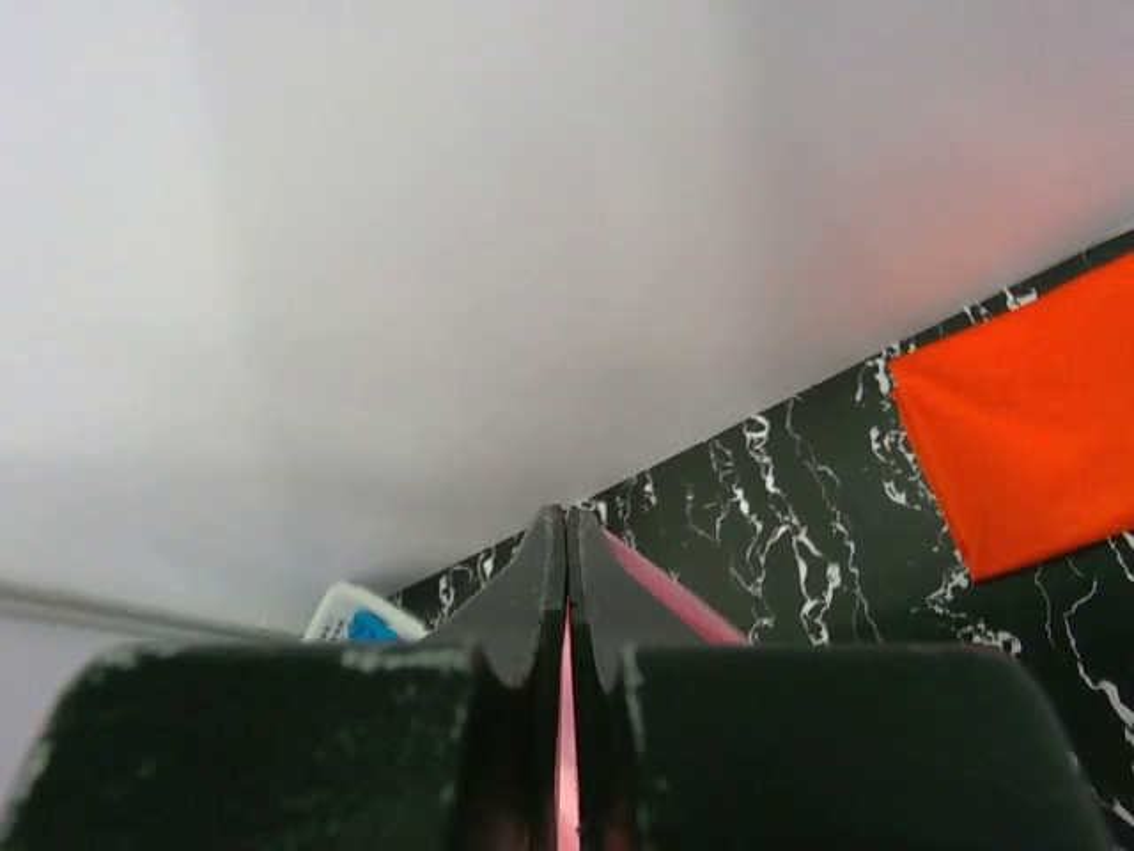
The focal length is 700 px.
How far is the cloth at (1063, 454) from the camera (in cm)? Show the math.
Actual size ≈ 19.5 cm
Opposite edges: (1008, 314), (1098, 540)
Size in pixels = √((1098 − 1008)² + (540 − 314)²) = 243 px
Depth = focal length × actual size ÷ size in pixels = 700 × 19.5 ÷ 243 = 56.2 cm
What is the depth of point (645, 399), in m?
0.673
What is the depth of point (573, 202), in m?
0.470
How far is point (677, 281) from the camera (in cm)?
54.6
